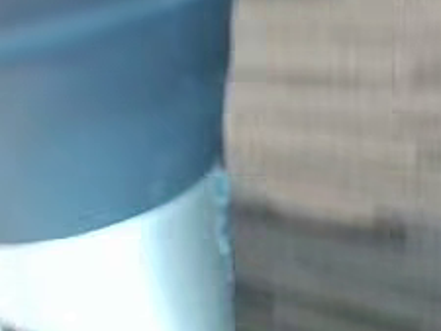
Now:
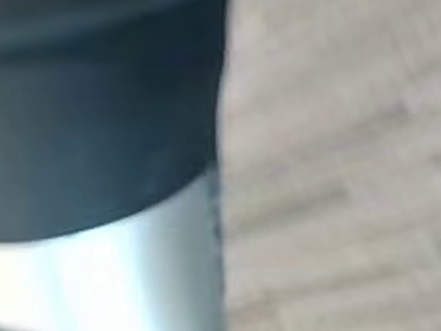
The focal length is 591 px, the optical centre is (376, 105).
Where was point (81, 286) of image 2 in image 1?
on the gripper
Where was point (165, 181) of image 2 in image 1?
on the gripper
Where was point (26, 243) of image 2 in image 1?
on the gripper
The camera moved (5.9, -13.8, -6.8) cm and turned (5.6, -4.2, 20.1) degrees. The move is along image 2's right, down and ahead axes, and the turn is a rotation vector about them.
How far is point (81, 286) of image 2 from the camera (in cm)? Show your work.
Match in image 1: it moves with the camera, so can't triangulate
Estimated depth ≈ 7.3 cm
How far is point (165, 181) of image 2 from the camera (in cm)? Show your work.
Match in image 1: it moves with the camera, so can't triangulate
Estimated depth ≈ 7.2 cm
